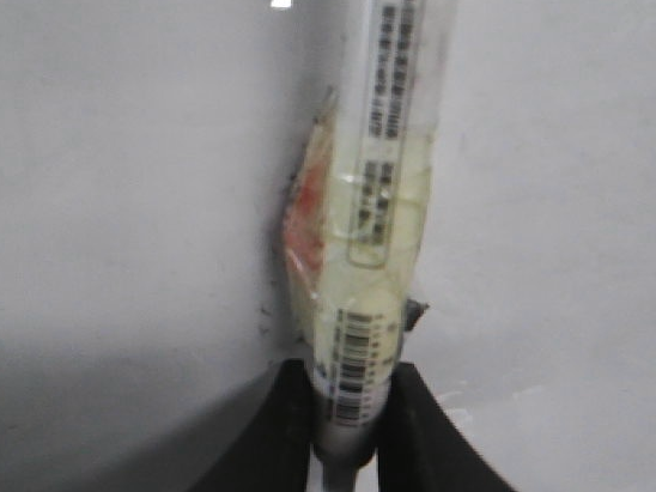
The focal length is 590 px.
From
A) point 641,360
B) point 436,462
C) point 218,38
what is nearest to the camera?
point 436,462

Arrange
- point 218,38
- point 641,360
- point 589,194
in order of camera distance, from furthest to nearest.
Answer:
point 641,360
point 589,194
point 218,38

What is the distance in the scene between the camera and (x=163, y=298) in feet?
0.380

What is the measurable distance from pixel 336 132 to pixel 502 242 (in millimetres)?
54

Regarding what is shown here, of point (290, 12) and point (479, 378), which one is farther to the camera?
point (479, 378)

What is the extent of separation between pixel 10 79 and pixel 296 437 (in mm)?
72

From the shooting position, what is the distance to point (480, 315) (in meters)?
0.133

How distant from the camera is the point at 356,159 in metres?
0.088

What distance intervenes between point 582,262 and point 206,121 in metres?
0.088

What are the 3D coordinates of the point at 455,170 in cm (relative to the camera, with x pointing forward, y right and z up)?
(11.8, 2.6, 1.5)

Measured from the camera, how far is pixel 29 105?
0.323ft

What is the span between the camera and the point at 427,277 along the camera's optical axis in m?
0.126

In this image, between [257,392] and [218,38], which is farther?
[257,392]

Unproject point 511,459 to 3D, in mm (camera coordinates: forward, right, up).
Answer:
(153, 48, -55)

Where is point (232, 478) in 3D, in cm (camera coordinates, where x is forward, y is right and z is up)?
(7.5, -1.2, -2.9)

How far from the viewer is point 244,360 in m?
0.125

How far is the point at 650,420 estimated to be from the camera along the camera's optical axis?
15.8 centimetres

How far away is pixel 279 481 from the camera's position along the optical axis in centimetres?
7.5

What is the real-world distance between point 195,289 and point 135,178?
24mm

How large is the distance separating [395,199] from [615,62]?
62 mm

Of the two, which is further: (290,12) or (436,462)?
(290,12)

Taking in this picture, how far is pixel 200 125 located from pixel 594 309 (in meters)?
0.100

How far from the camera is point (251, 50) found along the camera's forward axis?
10.2 cm
